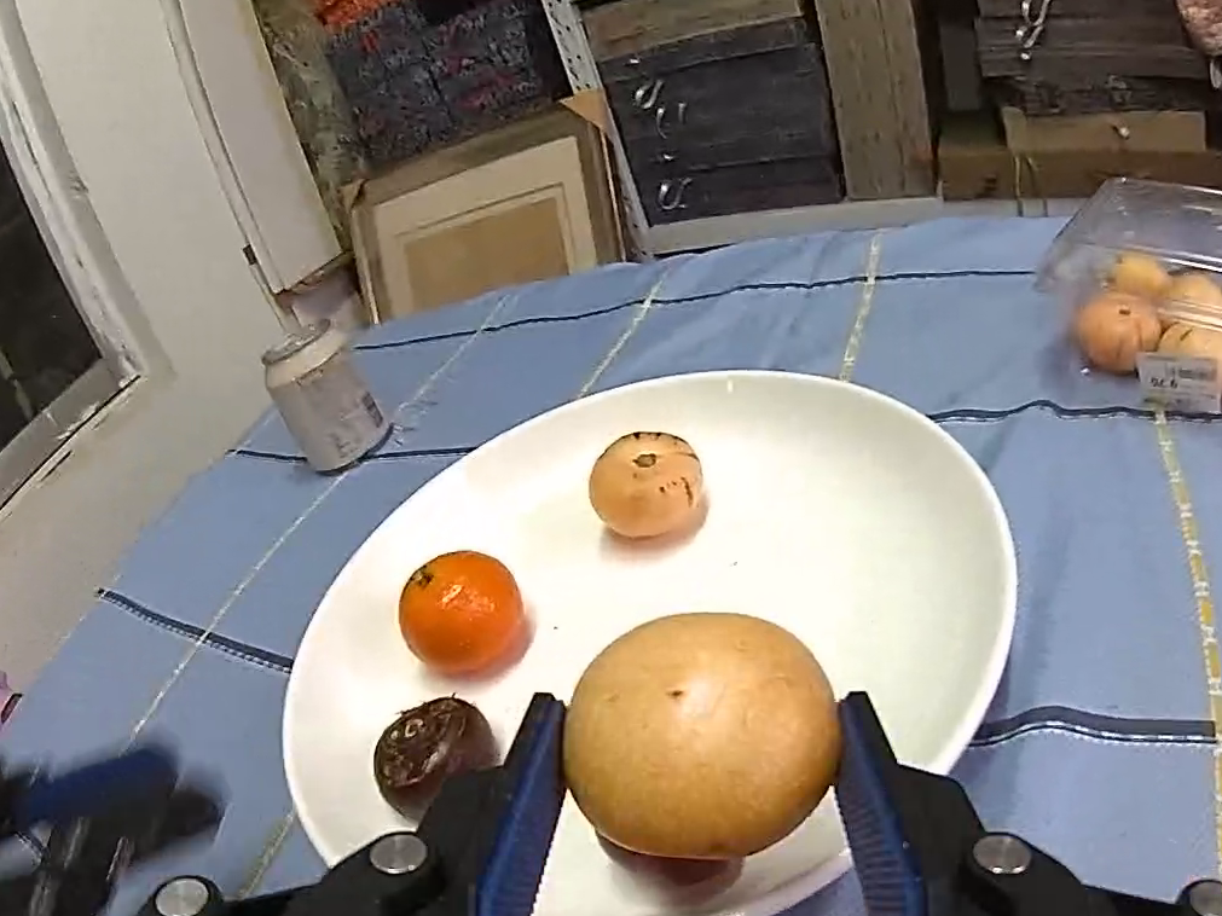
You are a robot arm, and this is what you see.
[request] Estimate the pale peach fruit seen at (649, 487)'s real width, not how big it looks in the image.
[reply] 1.8 inches
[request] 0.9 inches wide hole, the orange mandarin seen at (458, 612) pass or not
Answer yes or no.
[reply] no
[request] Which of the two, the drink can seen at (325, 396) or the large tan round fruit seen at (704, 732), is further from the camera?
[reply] the drink can
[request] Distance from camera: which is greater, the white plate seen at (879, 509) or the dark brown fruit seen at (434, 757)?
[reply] the white plate
